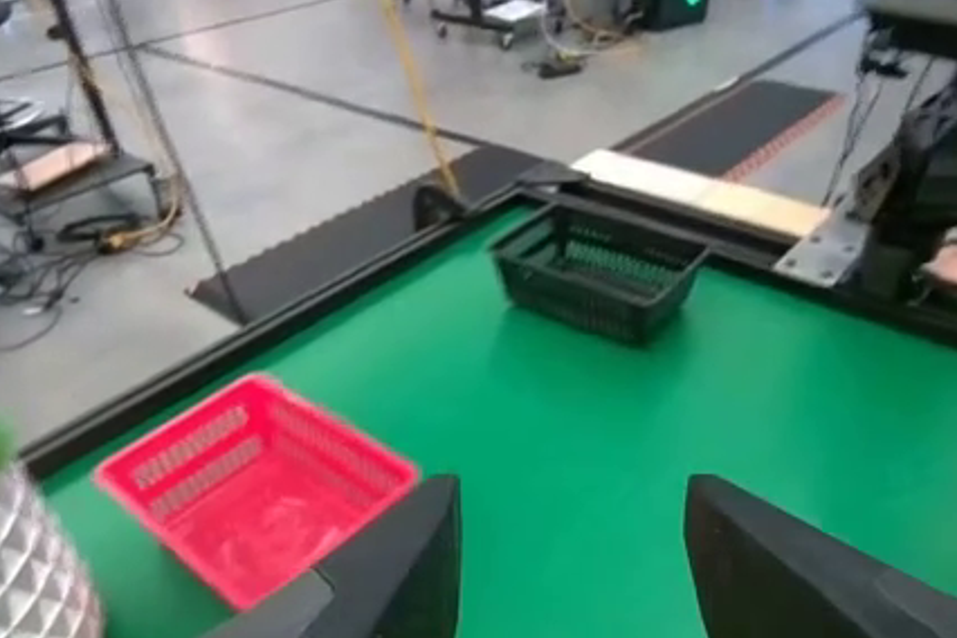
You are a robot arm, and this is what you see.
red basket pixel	column 250, row 481
